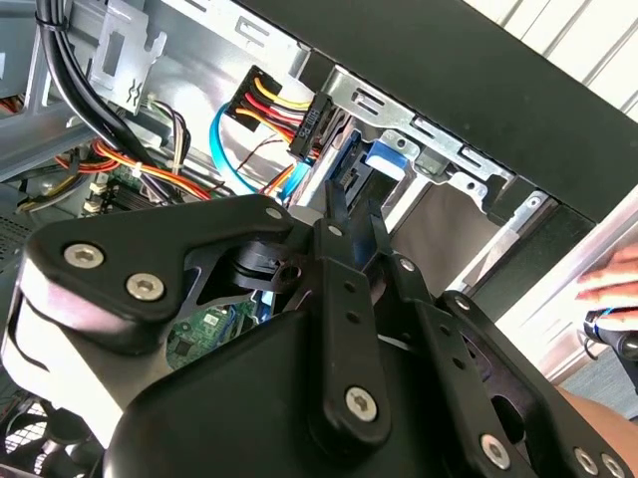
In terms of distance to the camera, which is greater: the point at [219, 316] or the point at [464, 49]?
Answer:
The point at [219, 316]
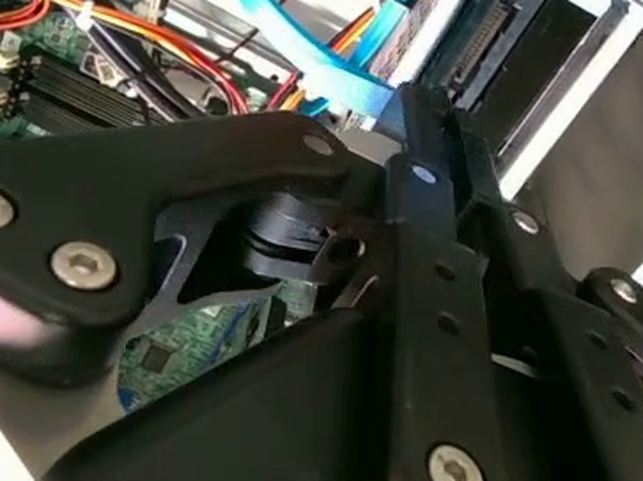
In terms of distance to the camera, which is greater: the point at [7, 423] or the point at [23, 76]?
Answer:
The point at [23, 76]
